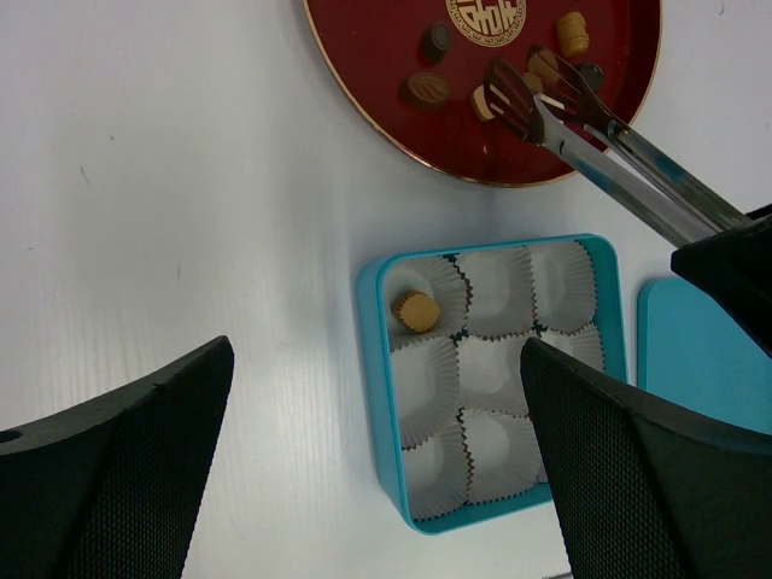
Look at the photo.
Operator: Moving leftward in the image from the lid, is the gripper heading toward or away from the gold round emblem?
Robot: Toward.
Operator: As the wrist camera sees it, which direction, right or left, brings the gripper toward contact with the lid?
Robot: Right.
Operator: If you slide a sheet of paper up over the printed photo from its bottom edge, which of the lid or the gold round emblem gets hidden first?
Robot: The lid.
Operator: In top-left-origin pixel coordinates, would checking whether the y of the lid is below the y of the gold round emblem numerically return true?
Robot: No.
